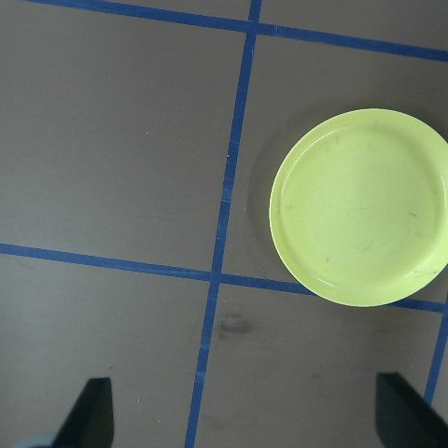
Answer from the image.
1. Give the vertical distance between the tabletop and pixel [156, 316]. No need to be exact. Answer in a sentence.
Its height is 0.00 m.
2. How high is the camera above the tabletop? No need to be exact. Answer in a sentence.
It's 0.42 m up.
